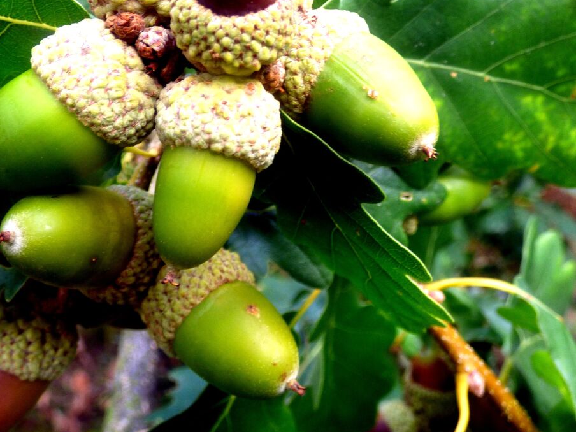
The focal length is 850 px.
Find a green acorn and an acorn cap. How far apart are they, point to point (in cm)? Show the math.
Green acorn: at (54, 111), depth ≈ 11.2 cm
Acorn cap: at (98, 80), depth ≈ 11.2 cm
Offset in the image plane ≈ 0.7 cm
Depth offset = 11.2 - 11.2 = 0.0 cm
Straight-line distance = sqrt(offset in the image plane^2 + depth offset^2) = sqrt(0.7^2 + 0.0^2) = 0.7 cm
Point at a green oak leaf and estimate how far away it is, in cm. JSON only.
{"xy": [528, 65], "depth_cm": 14.9}
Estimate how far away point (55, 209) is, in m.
0.113
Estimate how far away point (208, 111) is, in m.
0.111
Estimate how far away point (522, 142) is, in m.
0.153
